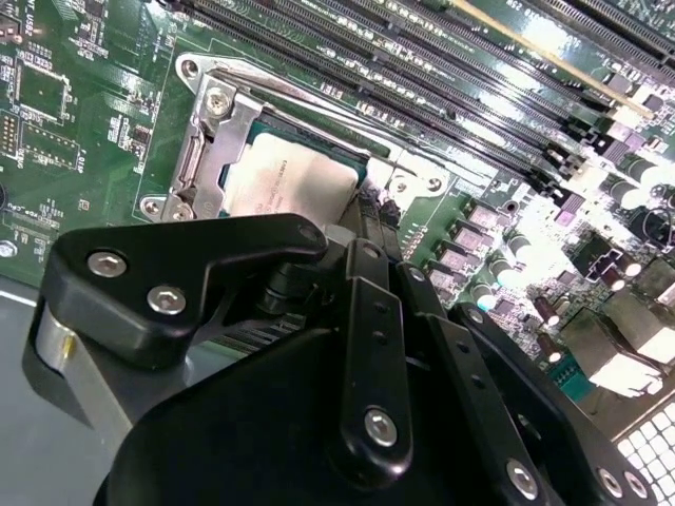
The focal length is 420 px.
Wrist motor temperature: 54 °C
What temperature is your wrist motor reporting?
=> My wrist motor is reporting 54 °C.
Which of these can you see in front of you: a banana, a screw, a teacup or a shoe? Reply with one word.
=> Screw
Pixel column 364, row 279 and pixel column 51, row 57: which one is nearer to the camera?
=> It's pixel column 364, row 279.
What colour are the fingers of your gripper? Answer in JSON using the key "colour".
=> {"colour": "black"}
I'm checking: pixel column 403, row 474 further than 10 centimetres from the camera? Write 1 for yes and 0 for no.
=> 0
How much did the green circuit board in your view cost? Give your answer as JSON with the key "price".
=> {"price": "can't tell from the photo"}
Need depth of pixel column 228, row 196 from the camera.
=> The camera is 15.3 centimetres from pixel column 228, row 196.
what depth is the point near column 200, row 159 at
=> The point near column 200, row 159 sits about 14.8 centimetres away.
